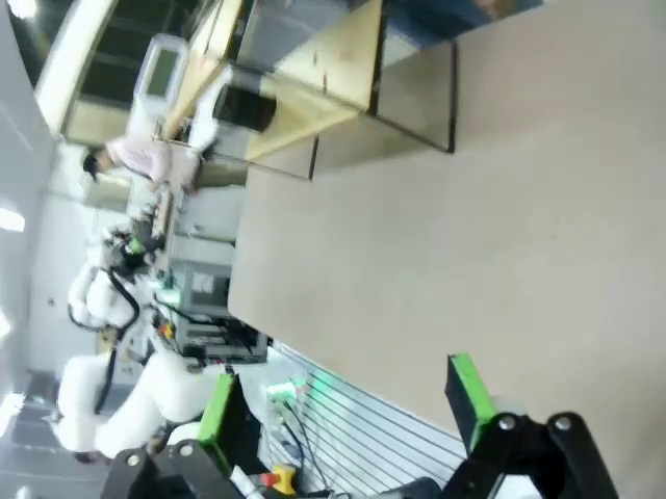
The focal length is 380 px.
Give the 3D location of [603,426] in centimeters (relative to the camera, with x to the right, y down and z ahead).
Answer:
(27.7, 17.5, 28.5)

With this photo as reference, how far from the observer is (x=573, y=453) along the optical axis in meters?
0.075

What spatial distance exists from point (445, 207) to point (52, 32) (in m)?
5.468

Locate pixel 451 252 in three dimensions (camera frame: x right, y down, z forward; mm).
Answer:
(160, -6, 494)

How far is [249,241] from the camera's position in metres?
1.080

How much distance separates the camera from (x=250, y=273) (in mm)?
1048

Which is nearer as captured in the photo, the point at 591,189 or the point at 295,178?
the point at 591,189

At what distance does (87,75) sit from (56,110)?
2.192ft

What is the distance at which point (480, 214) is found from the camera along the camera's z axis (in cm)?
46.1

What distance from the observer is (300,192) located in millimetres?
869

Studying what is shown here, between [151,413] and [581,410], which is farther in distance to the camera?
[151,413]

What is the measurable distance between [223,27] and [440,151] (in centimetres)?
35.0

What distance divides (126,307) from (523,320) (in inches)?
41.38

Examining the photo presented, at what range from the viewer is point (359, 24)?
1.512 feet

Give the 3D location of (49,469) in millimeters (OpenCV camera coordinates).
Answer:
(-2830, 2119, 2496)

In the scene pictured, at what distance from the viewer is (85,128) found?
4.311 m

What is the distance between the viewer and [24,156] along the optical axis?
325.6 centimetres

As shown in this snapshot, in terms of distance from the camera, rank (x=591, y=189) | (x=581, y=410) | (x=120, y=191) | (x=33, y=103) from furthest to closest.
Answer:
(x=120, y=191), (x=33, y=103), (x=591, y=189), (x=581, y=410)

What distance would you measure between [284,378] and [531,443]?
99.0cm

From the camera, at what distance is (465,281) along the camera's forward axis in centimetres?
46.8

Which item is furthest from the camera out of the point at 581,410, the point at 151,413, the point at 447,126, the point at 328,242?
the point at 151,413

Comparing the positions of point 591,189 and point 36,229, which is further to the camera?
point 36,229

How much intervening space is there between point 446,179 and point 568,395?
33.3 centimetres
